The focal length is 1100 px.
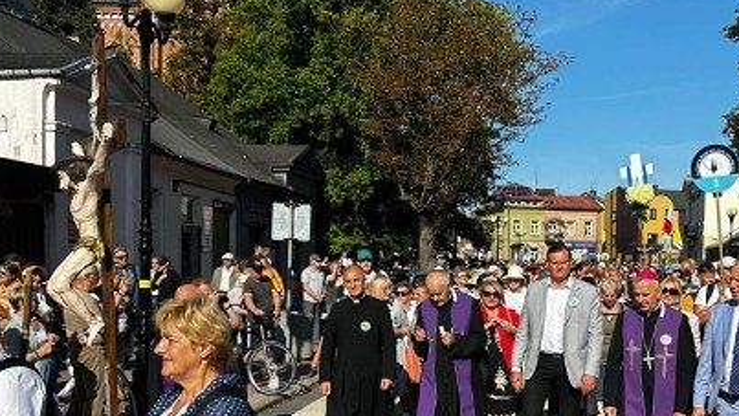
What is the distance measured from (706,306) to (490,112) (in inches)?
879

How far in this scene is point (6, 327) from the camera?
380 inches

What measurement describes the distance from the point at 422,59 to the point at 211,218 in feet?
28.1

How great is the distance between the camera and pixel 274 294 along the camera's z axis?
1694cm

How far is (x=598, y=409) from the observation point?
1152cm

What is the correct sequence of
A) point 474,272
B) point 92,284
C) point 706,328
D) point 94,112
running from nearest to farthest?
point 94,112 → point 706,328 → point 92,284 → point 474,272

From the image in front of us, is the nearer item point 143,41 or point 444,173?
point 143,41

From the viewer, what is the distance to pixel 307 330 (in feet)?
62.7

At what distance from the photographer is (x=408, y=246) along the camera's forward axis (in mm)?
42638

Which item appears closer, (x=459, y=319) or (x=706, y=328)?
(x=706, y=328)

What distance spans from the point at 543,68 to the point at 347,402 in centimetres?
2683

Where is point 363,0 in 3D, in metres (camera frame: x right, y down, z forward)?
(-0.17, -7.69, 41.32)

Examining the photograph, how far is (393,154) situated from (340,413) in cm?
2667

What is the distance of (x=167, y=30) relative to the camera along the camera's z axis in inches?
493

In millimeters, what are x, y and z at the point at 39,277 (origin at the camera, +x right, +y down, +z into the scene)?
(-3654, 784, 12656)

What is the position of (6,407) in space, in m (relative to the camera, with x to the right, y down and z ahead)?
(-1.30, 0.72, 4.09)

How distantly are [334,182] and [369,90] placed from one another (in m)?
4.97

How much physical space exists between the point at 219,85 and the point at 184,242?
1365 centimetres

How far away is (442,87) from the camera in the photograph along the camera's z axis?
1346 inches

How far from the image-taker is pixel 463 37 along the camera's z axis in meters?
33.7

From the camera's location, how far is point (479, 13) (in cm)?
3516

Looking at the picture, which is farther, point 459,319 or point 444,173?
point 444,173

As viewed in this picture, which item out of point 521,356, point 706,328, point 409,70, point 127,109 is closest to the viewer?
point 706,328
